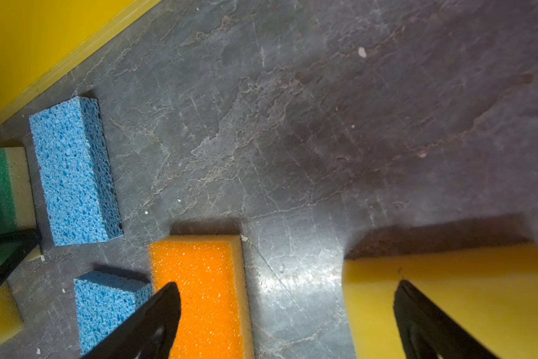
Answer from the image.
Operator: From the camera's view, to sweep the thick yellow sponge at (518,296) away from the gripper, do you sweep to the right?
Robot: yes
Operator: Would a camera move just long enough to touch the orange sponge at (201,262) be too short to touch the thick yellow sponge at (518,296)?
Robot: no
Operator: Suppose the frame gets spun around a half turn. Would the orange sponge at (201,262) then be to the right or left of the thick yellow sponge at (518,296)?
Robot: right
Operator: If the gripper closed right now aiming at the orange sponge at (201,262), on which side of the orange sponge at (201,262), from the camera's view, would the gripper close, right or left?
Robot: right
